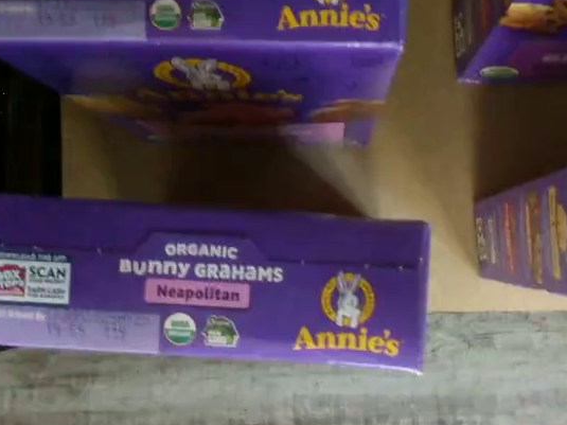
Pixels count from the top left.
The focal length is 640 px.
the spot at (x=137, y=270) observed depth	7.7 inches
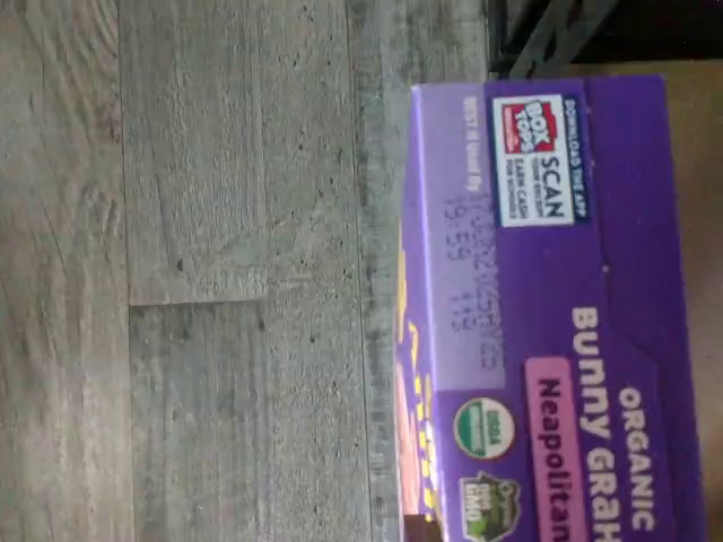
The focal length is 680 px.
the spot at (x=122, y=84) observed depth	16.6 inches
